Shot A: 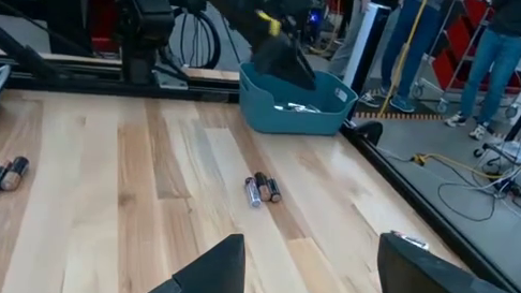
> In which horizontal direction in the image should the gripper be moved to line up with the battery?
left
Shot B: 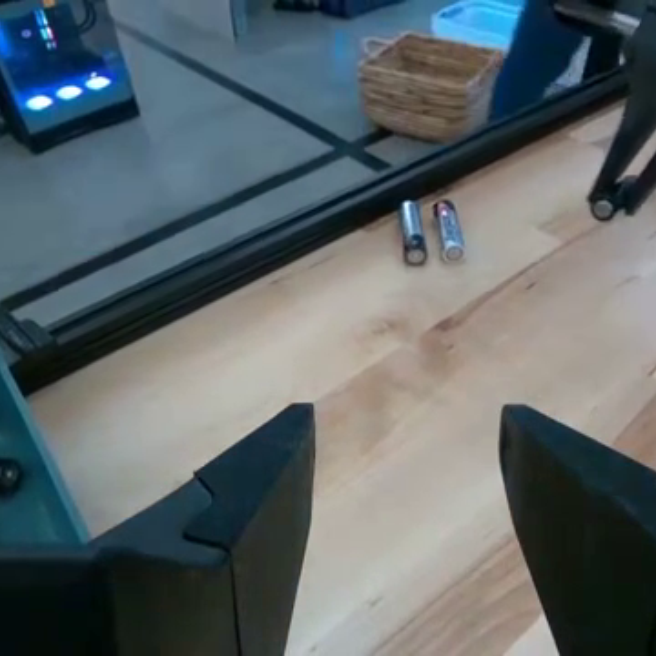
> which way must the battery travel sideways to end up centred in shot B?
left
